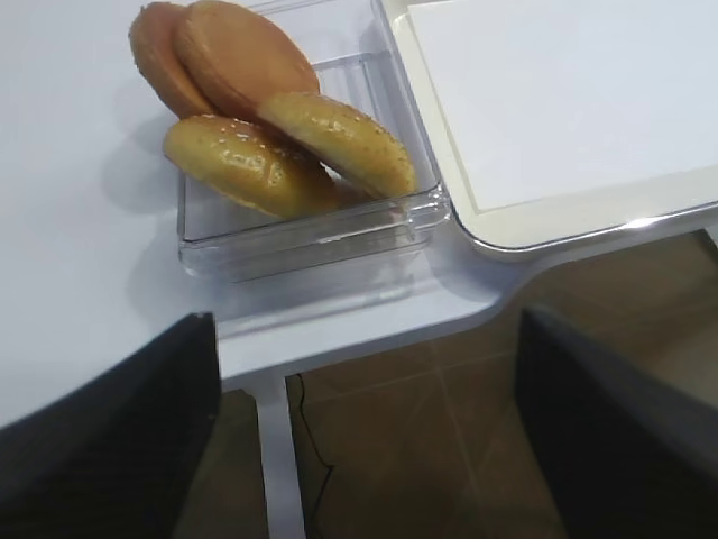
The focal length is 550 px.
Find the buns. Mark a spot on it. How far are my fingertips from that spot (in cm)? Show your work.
Where the fingertips would meet: at (364, 370), depth ≈ 12.1 cm
Buns: at (327, 139), depth ≈ 25.2 cm
Forward = object depth - fingertip depth = 25.2 - 12.1 = 13.1 cm
Right of the fingertips ≈ -1.6 cm
Down from the fingertips ≈ -7.6 cm
Straight-line distance = √(forward² + right² + down²) = √(13.1² + (-1.6)² + (-7.6)²) = 15.2 cm
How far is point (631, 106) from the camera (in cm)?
35.6
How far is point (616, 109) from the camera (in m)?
0.356
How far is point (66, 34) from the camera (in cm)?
48.6
